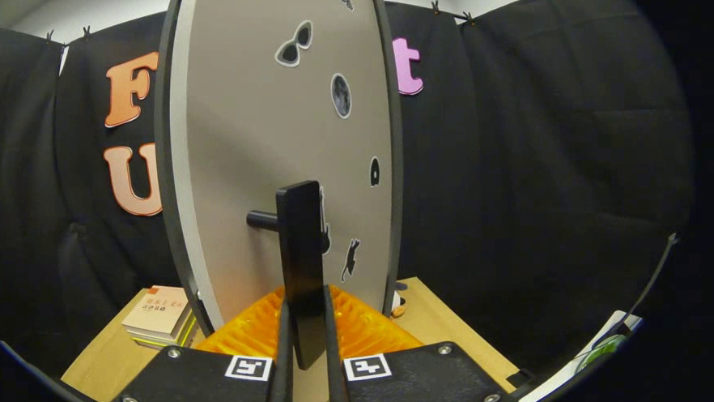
3D distance between pixel column 162, row 61 and the wooden tabletop at column 442, row 329 (inches):
30.9
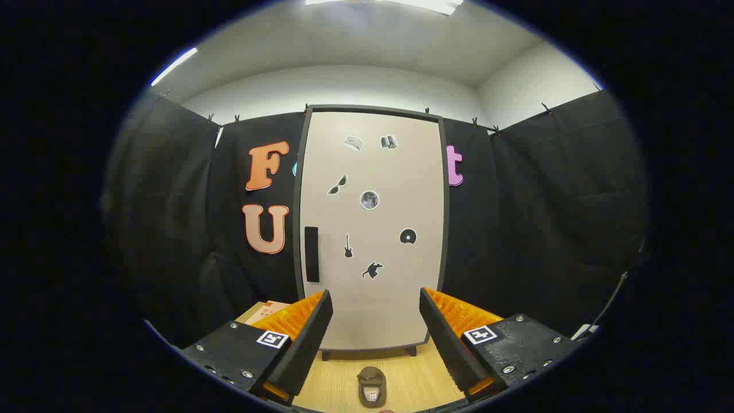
3D distance between pixel column 470, row 172 and the dark vertical handle at column 312, row 253 (inches):
42.3
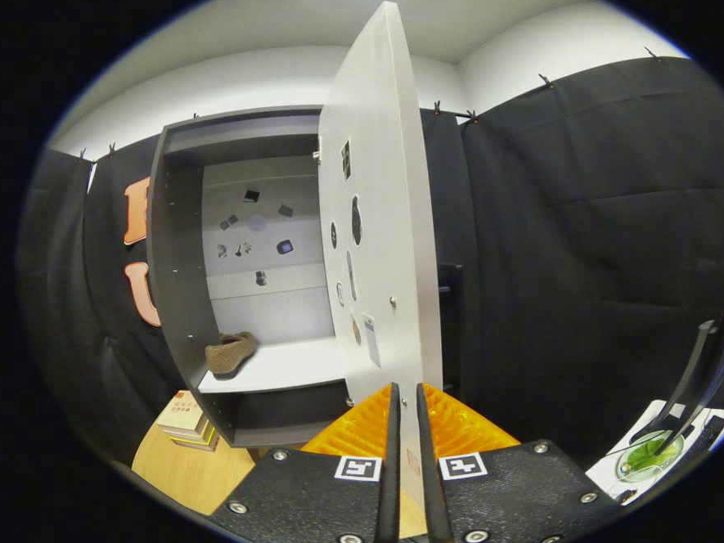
3D distance between pixel column 524, row 116 and pixel column 488, row 209 (inches):
22.1
